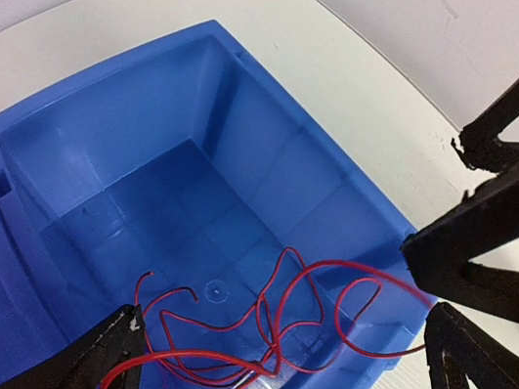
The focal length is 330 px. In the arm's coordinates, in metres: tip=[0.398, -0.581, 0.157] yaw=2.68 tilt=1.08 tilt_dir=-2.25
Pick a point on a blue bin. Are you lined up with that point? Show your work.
Blue bin: at (170, 162)
Going straight down, the gripper lands at: (211, 341)
Offset right in the image ≈ -0.046 m
Offset up in the image ≈ 0.130 m
Image right, in the arm's axes = (cos(yaw), sin(yaw)) = (cos(2.68), sin(2.68)) = (-0.895, 0.445)
Image up, in the arm's axes = (-sin(yaw), cos(yaw)) = (-0.445, -0.895)
Move = offset right × image right + offset up × image up = -0.046 × (-0.895, 0.445) + 0.130 × (-0.445, -0.895) = (-0.017, -0.137) m
New position = tip + move = (0.398, -0.581) + (-0.017, -0.137) = (0.381, -0.718) m
Length of the move = √((-0.017)² + (-0.137)²) = 0.138 m
Lined up (within 0.02 m)? 0.138 ≥ 0.02, so no
